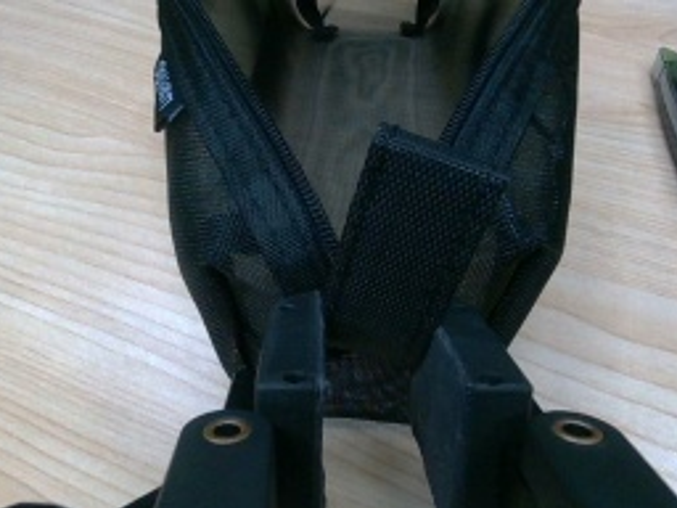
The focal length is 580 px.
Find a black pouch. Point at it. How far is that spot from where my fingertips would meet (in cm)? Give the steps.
Where the fingertips would meet: at (356, 350), depth ≈ 11.2 cm
Black pouch: at (310, 144), depth ≈ 21.1 cm
Forward = object depth - fingertip depth = 21.1 - 11.2 = 9.9 cm
Right of the fingertips ≈ -0.9 cm
Down from the fingertips ≈ -7.0 cm
Straight-line distance = √(forward² + right² + down²) = √(9.9² + (-0.9)² + (-7.0)²) = 12.2 cm
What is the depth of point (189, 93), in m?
0.10
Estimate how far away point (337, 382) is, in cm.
11.2
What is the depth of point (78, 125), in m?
0.23
